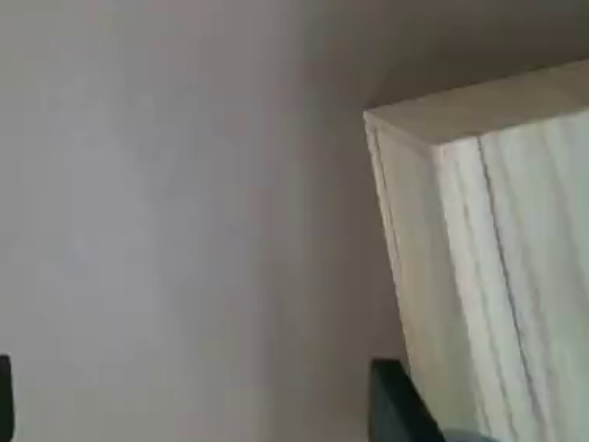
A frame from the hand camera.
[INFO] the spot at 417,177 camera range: 0.431 m.
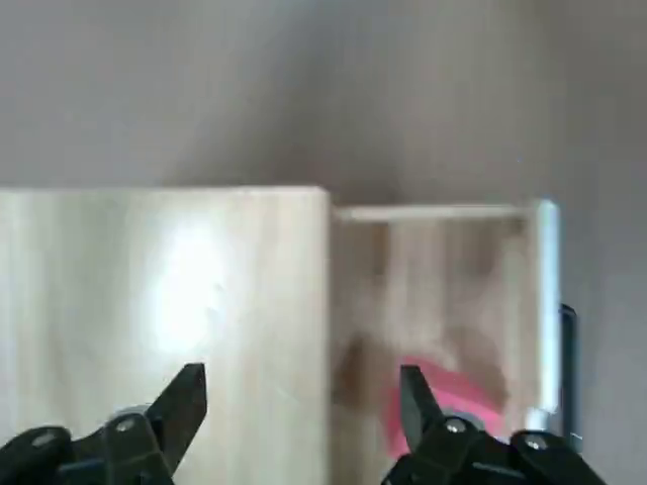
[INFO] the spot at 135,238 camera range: 0.256 m.
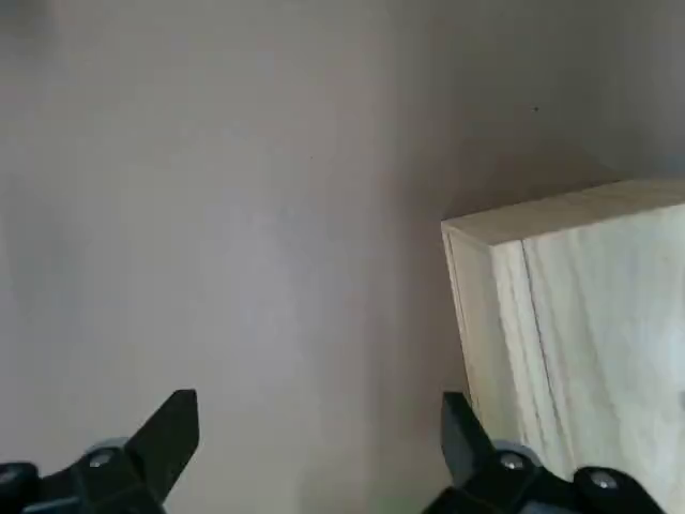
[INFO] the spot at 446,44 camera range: 0.519 m.
